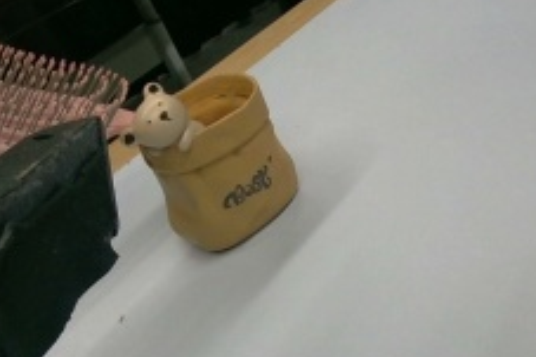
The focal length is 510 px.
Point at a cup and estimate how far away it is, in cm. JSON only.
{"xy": [227, 164], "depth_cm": 28.1}
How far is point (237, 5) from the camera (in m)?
2.507
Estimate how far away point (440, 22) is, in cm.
46.3
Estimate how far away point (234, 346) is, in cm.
25.2
